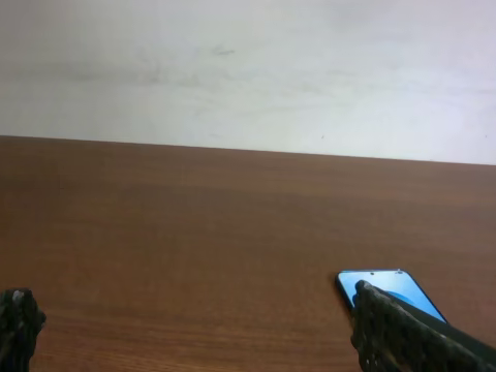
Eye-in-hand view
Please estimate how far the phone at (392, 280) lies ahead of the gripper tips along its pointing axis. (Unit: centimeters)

18.5 centimeters

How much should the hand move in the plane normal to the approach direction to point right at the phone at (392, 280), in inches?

Right: 7.5 inches, then down: 6.1 inches

